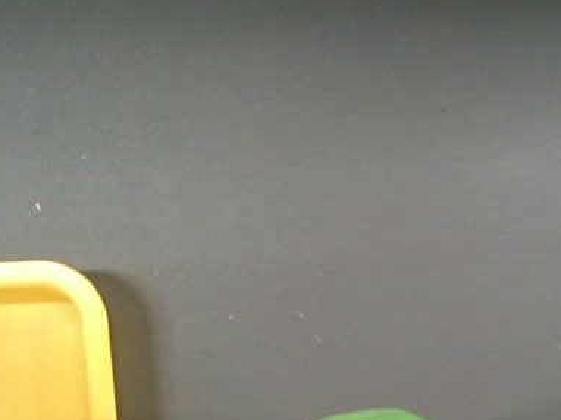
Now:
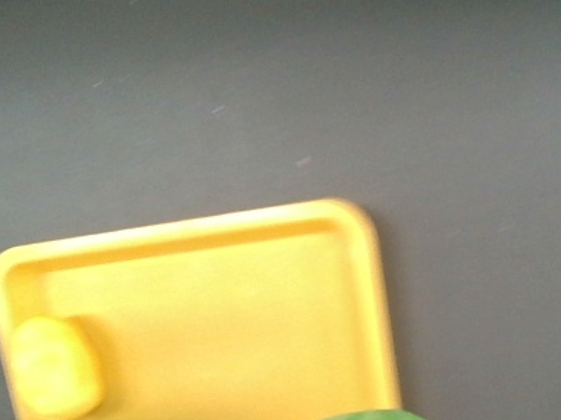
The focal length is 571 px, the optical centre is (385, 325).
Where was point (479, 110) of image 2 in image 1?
[273, 166]
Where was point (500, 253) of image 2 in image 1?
[290, 347]
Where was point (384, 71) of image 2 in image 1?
[155, 104]
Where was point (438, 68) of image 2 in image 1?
[224, 108]
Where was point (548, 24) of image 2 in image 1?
[364, 71]
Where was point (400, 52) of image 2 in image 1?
[177, 82]
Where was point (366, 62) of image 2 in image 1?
[133, 90]
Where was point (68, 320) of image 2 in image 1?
out of view
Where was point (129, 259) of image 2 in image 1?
out of view
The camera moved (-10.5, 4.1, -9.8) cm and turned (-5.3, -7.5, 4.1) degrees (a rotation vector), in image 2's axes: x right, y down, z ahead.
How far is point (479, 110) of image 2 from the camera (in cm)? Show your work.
Same point in image 1: (273, 166)
Lens distortion: small
Corrected for the turn = (273, 166) rotated by (5.3, 7.5, -4.1) degrees = (334, 117)
Disparity in x = 334 - 479 = -145 px
Pixels from centre = 334 - 385 = -51 px
Depth = (focal length * move right - pixels from centre * move ahead) / disparity = (571 * (-10.5) - (-51) * (-9.8)) / (-145) = (-5995.5 - 499.8) / (-145) = -6495.3 / (-145) = 44.8 cm
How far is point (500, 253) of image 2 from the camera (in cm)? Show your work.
Same point in image 1: (290, 347)
Lens distortion: small
Corrected for the turn = (290, 347) rotated by (5.3, 7.5, -4.1) degrees = (365, 298)
Disparity in x = 365 - 500 = -135 px
Pixels from centre = 365 - 385 = -20 px
Depth = (focal length * move right - pixels from centre * move ahead) / disparity = (571 * (-10.5) - (-20) * (-9.8)) / (-135) = (-5995.5 - 196) / (-135) = -6191.5 / (-135) = 45.9 cm
